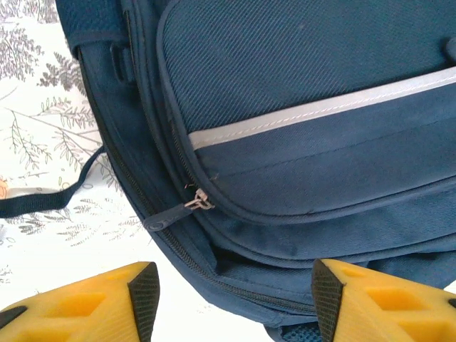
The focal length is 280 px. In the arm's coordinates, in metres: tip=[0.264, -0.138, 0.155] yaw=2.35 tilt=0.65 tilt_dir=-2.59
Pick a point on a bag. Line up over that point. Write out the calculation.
Bag: pixel (279, 133)
Spot straight below the gripper: (213, 250)
Offset right in the image ≈ 0.033 m
Offset up in the image ≈ 0.065 m
Image right, in the arm's axes = (cos(yaw), sin(yaw)) = (cos(2.35), sin(2.35)) = (-0.703, 0.711)
Image up, in the arm's axes = (-sin(yaw), cos(yaw)) = (-0.711, -0.703)
Move = offset right * image right + offset up * image up = 0.033 * (-0.703, 0.711) + 0.065 * (-0.711, -0.703) = (-0.069, -0.022) m
Target = tip + move = (0.264, -0.138) + (-0.069, -0.022) = (0.195, -0.160) m
Distance to move = sqrt((-0.069)^2 + (-0.022)^2) = 0.072 m
Already lined up (within 0.02 m)? 0.072 >= 0.02, so no
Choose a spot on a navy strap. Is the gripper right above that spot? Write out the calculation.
Navy strap: pixel (13, 206)
Spot straight below the gripper: (213, 250)
Offset right in the image ≈ -0.143 m
Offset up in the image ≈ 0.029 m
Image right, in the arm's axes = (cos(yaw), sin(yaw)) = (cos(2.35), sin(2.35)) = (-0.703, 0.711)
Image up, in the arm's axes = (-sin(yaw), cos(yaw)) = (-0.711, -0.703)
Move = offset right * image right + offset up * image up = -0.143 * (-0.703, 0.711) + 0.029 * (-0.711, -0.703) = (0.080, -0.122) m
Target = tip + move = (0.264, -0.138) + (0.080, -0.122) = (0.344, -0.260) m
Distance to move = sqrt(0.080^2 + (-0.122)^2) = 0.146 m
Lined up (within 0.02 m)? 0.146 >= 0.02, so no
